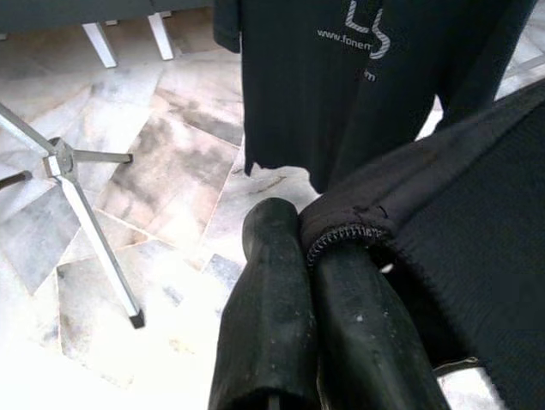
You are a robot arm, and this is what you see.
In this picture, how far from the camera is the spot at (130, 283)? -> Approx. 82.6cm
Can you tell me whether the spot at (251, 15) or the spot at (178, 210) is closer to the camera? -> The spot at (251, 15)
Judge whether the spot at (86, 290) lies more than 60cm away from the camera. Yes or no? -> Yes
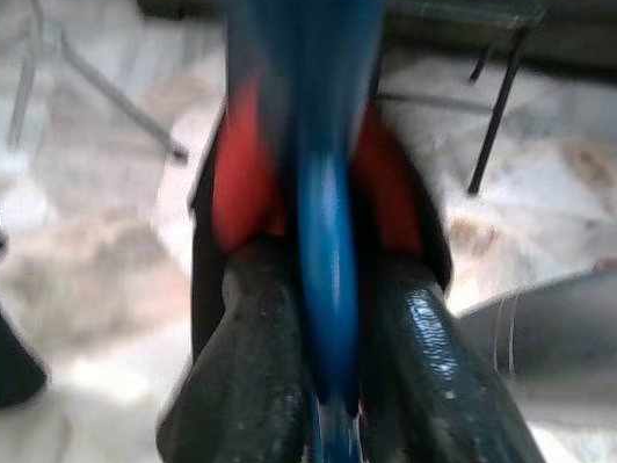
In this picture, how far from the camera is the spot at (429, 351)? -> Approx. 6.1cm
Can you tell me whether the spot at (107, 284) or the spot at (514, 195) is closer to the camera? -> The spot at (107, 284)
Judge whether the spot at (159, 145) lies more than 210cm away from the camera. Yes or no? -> No
